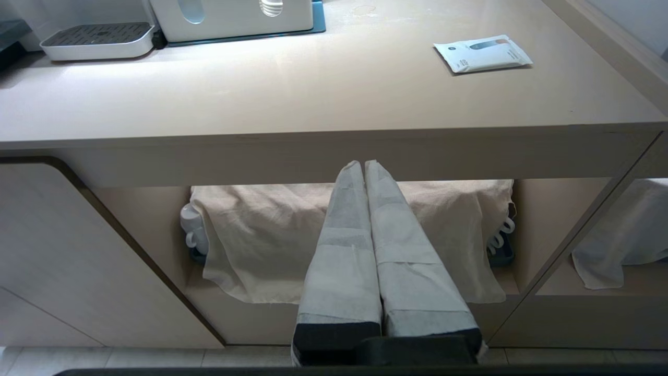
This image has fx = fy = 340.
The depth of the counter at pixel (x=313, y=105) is 47.8 centimeters.
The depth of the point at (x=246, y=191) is 79.3 centimeters.
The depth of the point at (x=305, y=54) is 58.7 centimeters.
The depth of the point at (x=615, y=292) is 78.9 centimeters.
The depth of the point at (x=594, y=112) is 43.2 centimeters.
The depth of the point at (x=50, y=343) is 114.8 centimeters.
